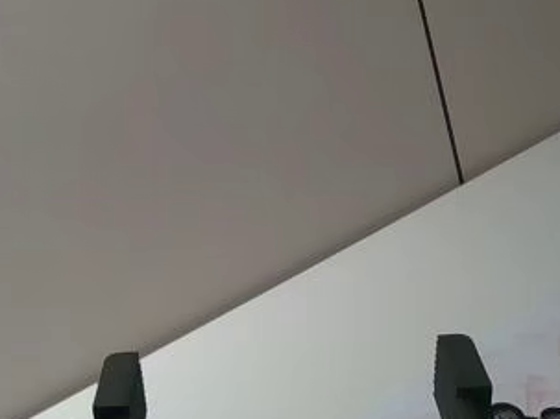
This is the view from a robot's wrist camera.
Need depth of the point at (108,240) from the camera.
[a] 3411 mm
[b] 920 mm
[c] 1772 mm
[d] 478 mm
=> d
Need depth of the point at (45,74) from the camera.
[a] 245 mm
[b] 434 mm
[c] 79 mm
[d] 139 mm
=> b
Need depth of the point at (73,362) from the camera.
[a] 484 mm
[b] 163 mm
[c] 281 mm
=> a
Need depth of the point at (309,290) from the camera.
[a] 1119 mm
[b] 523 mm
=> b
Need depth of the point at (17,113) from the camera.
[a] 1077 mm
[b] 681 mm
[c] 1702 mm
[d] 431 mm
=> d
